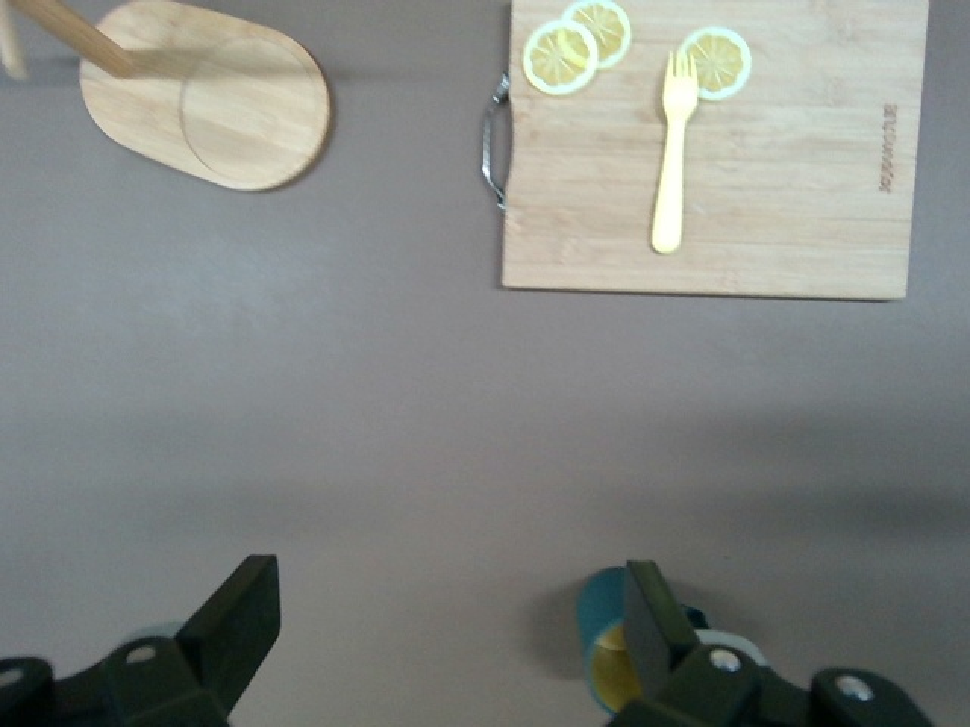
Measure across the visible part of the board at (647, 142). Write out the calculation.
Actual span ≈ 35.0 cm
Edge pixels: (484, 137), (916, 151)
Apparent span = √((916 − 484)² + (151 − 137)²) = 432 px
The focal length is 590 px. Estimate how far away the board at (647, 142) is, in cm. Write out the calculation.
Distance from the camera = focal length × actual span / apparent span = 590 × 35.0 / 432 = 47.8 cm
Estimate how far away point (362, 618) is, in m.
0.521
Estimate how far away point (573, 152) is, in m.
0.478
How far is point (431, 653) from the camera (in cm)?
52.0
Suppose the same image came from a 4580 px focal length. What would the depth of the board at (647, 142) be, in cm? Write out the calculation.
Distance from the camera = focal length × actual span / apparent span = 4580 × 35.0 / 432 = 371.1 cm
